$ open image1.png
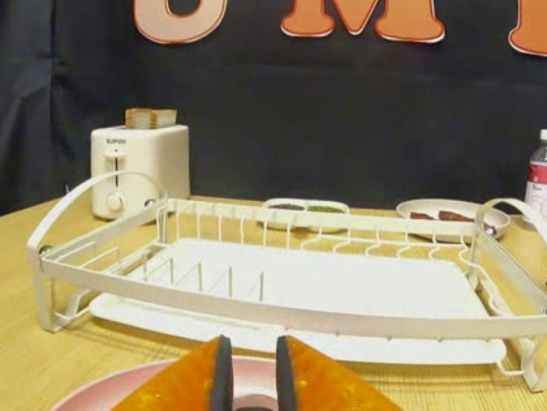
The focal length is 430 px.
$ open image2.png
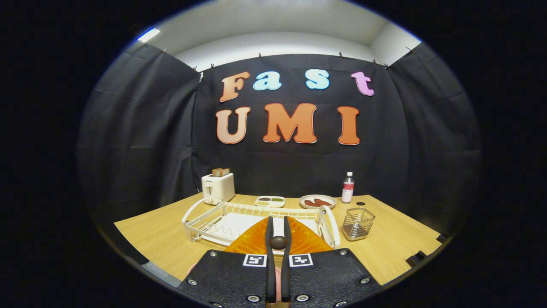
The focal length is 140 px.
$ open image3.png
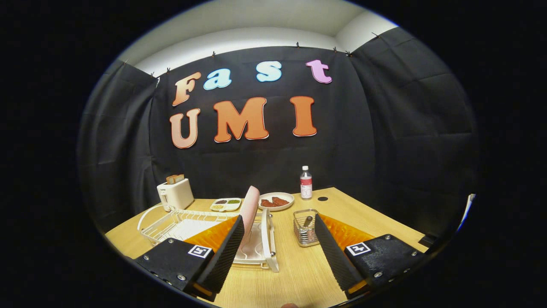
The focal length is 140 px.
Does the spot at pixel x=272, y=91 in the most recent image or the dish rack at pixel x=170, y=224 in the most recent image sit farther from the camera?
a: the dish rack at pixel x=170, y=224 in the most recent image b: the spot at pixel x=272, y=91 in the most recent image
b: the spot at pixel x=272, y=91 in the most recent image
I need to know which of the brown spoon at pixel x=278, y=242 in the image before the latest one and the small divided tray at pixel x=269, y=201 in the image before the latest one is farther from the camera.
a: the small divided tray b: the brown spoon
a: the small divided tray
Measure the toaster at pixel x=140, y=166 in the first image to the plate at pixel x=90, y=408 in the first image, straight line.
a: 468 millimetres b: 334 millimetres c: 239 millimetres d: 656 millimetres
a: 468 millimetres
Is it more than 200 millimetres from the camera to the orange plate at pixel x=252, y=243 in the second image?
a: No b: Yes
a: No
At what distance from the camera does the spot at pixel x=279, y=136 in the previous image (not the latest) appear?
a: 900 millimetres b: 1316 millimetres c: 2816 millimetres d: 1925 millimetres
a: 900 millimetres
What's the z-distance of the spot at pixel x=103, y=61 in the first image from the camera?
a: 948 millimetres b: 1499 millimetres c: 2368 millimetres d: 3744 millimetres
a: 948 millimetres
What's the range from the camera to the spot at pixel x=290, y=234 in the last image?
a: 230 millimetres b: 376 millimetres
b: 376 millimetres
